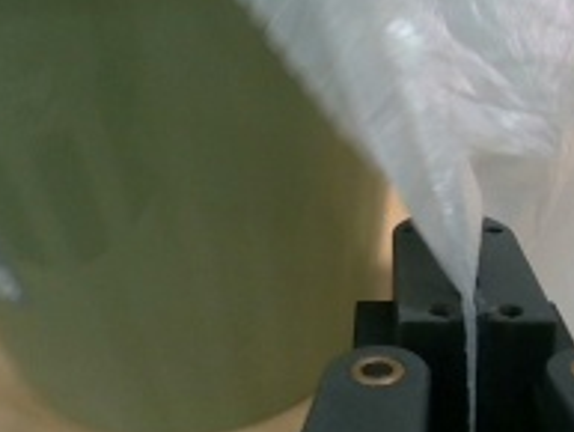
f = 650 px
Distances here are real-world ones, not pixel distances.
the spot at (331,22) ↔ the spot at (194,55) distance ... 7 centimetres
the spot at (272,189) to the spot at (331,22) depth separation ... 9 centimetres
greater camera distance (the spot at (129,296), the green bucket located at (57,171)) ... The spot at (129,296)
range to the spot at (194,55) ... 16 centimetres
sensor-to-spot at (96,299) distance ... 20 centimetres
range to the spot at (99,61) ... 16 centimetres
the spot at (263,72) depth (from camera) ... 17 centimetres
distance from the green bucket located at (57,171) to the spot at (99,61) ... 3 centimetres
